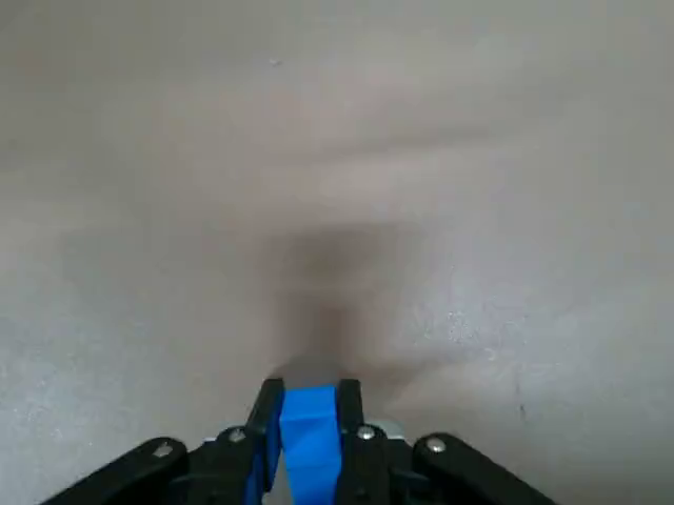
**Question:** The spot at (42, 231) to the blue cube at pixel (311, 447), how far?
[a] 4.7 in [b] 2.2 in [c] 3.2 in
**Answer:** a

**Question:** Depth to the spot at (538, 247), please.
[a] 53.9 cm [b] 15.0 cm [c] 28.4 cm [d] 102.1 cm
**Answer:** b

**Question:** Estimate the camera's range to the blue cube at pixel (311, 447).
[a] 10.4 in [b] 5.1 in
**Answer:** b

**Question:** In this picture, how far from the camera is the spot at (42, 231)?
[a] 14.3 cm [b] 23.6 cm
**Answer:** a

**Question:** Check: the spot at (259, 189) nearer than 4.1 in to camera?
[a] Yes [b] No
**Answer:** b

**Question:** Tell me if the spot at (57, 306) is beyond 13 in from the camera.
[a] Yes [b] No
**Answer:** b

